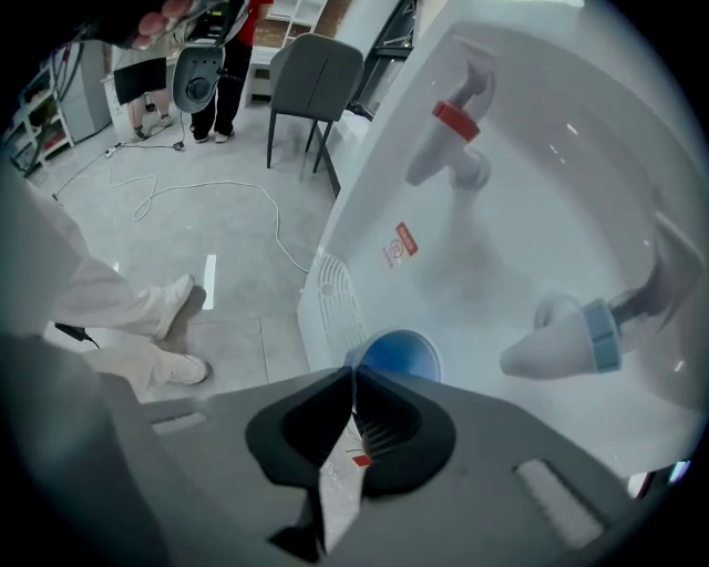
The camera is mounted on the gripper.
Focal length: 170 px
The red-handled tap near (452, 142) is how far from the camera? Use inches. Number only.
3
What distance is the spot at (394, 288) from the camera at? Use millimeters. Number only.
162
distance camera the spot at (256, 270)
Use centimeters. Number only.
62
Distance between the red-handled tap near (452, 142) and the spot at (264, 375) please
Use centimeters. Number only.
68
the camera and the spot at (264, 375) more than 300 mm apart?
Yes
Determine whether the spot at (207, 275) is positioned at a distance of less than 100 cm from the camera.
Yes
